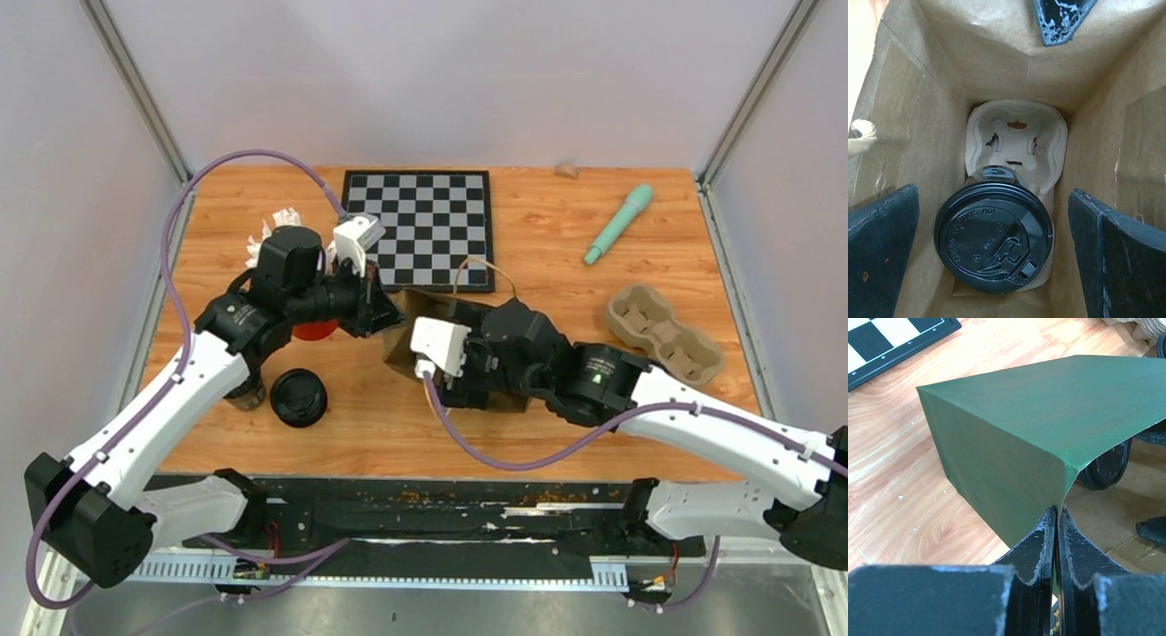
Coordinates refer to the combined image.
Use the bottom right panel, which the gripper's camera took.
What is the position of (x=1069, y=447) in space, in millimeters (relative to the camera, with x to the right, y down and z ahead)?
(29, -14, 129)

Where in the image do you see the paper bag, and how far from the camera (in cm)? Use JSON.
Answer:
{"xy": [1038, 404], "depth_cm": 18.8}

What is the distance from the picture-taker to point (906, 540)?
347 mm

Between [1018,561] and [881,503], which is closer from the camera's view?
[1018,561]

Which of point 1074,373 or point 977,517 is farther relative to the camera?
point 977,517

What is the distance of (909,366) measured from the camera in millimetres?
376

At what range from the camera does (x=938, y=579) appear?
1.37 inches

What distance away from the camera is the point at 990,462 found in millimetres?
199

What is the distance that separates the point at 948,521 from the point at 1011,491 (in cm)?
19.6

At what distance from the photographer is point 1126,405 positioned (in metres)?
0.158

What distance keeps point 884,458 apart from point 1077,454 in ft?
0.935

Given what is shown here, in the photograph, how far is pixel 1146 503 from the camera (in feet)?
0.793

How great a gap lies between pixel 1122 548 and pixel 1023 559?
0.161m

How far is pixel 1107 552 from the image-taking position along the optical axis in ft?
0.707

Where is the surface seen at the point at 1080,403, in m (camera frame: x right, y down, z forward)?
(0.047, -0.047, 0.176)

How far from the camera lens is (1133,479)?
27.0 cm

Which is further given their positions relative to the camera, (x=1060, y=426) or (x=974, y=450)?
(x=974, y=450)

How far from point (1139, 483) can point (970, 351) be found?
28.6cm
